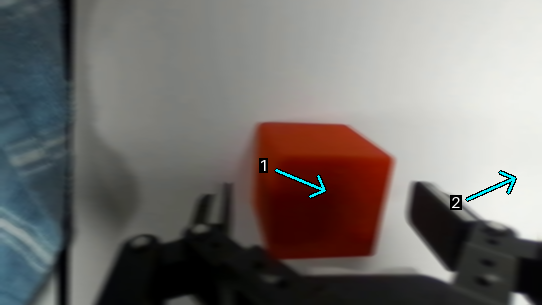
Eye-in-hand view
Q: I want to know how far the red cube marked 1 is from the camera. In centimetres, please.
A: 13.8 centimetres.
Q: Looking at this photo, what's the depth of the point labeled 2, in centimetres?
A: 21.9 centimetres.
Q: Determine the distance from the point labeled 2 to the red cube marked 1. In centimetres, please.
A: 15.4 centimetres.
